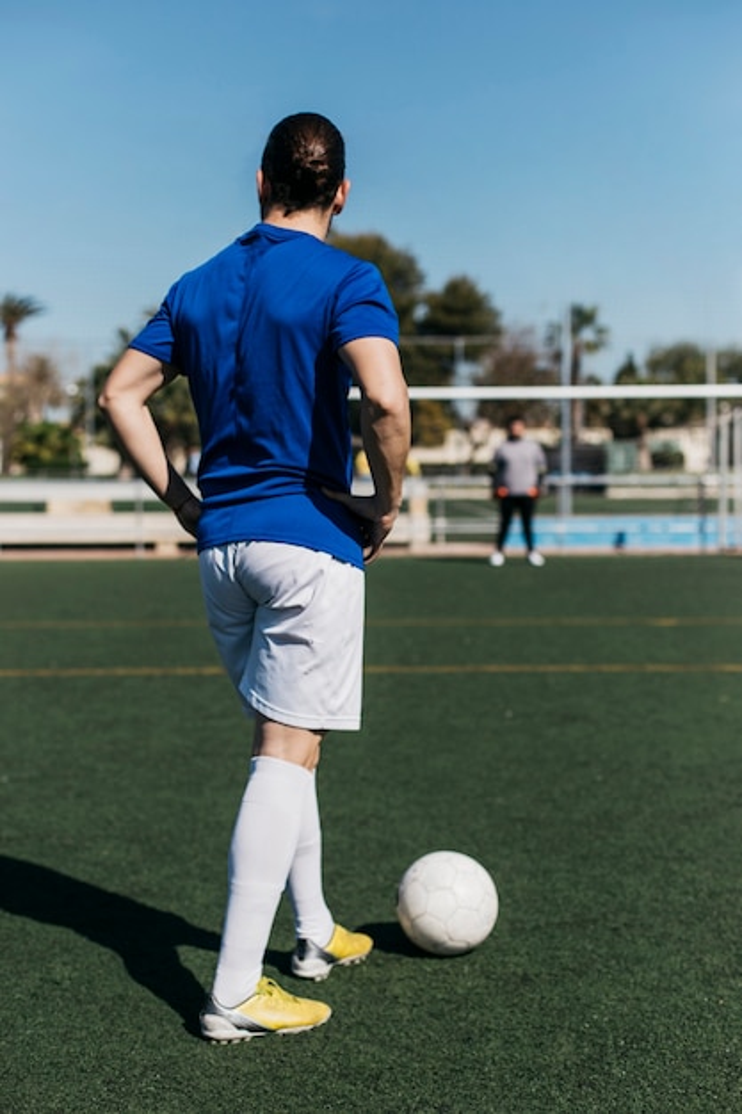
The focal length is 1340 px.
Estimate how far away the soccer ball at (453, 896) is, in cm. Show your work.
Opposite edges: (446, 850), (446, 956)
True size ≈ 28.5 cm
Size in the image = 956 − 850 = 106 px
Depth = focal length × true size ÷ size in the image = 1340 × 28.5 ÷ 106 = 360.3 cm
